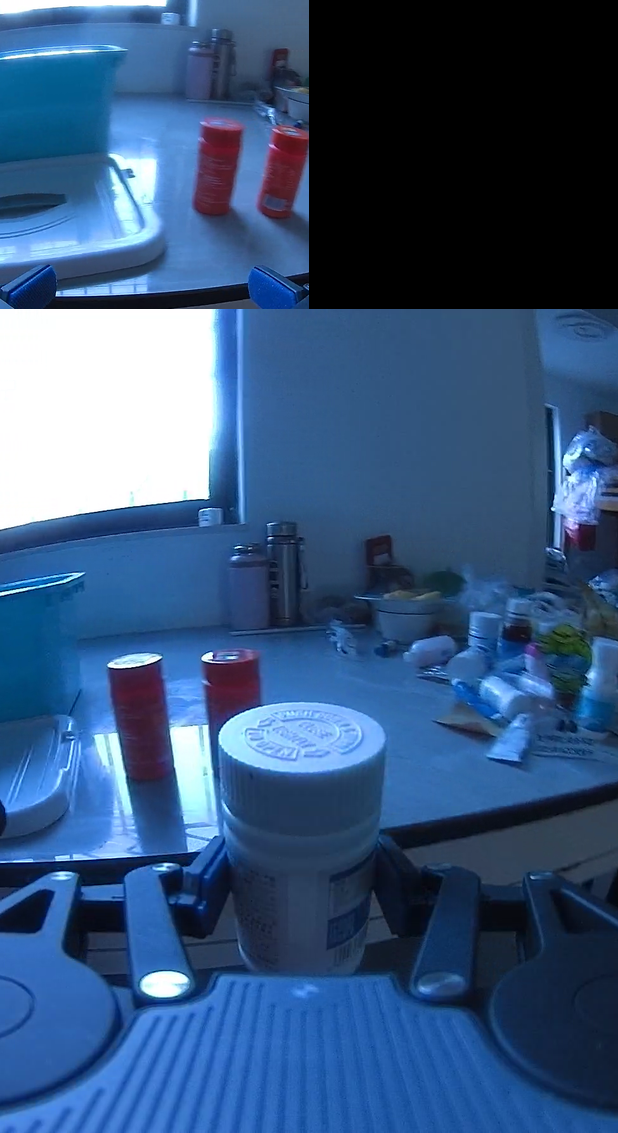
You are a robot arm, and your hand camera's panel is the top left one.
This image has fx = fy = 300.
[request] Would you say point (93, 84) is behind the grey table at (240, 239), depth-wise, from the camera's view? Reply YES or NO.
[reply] YES
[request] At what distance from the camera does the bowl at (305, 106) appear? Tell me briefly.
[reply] 784 mm or so.
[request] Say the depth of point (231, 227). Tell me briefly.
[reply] Roughly 330 mm from the viewpoint.
